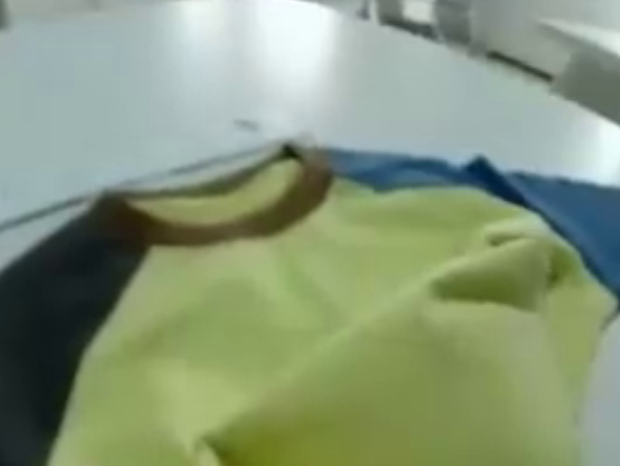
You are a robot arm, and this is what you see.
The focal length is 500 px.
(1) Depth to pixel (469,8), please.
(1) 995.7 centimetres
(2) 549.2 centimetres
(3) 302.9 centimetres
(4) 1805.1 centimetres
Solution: (3)
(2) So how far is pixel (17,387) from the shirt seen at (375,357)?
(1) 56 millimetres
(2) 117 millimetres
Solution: (2)
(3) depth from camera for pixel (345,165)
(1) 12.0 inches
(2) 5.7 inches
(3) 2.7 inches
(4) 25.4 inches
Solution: (1)
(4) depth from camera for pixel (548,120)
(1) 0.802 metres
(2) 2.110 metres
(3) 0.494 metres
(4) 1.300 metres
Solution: (3)
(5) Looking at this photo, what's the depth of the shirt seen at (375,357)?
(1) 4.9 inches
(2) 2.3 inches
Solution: (1)
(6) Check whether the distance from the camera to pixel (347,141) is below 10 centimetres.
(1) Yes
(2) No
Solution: (2)
